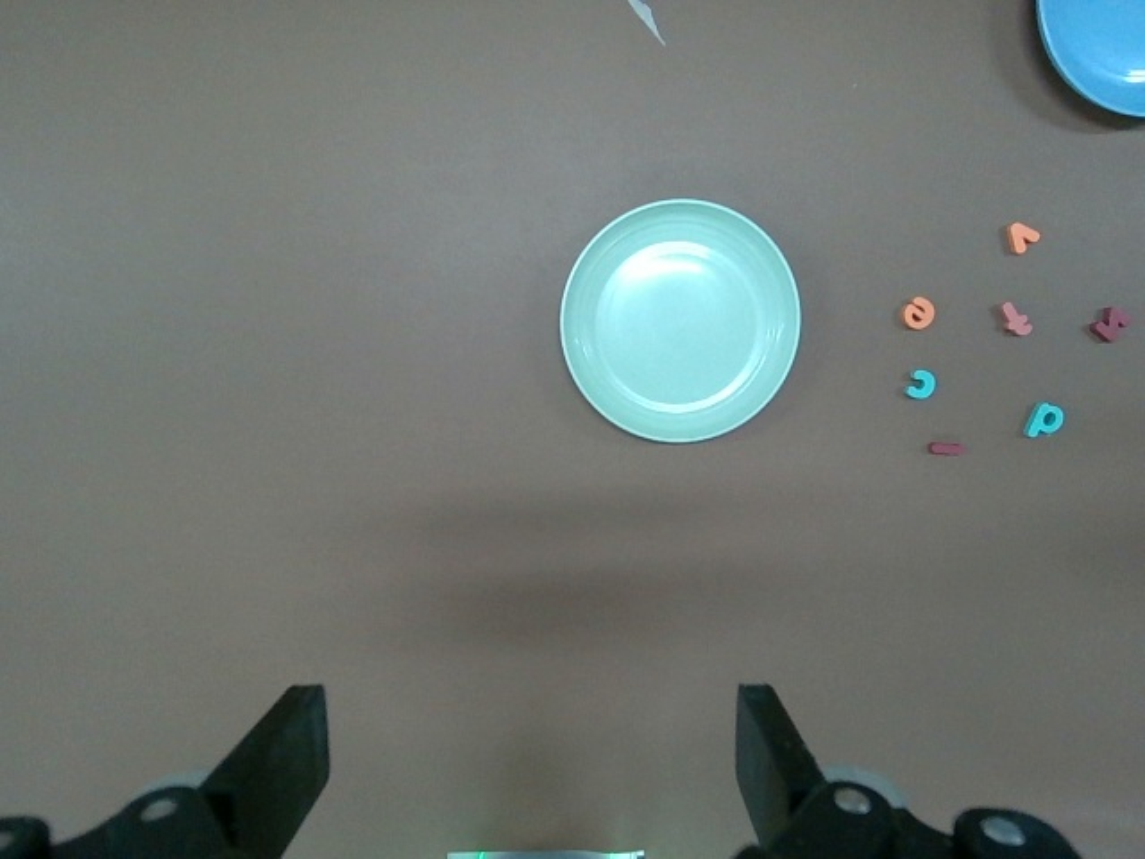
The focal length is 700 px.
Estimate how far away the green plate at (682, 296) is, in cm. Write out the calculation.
Actual size ≈ 19.6 cm
Opposite edges: (680, 201), (680, 441)
Size in pixels = 441 − 201 = 240 px
Distance from the camera = focal length × actual size / size in pixels = 700 × 19.6 / 240 = 57.2 cm
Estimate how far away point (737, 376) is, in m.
0.591
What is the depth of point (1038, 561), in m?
0.623
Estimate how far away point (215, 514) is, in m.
0.622
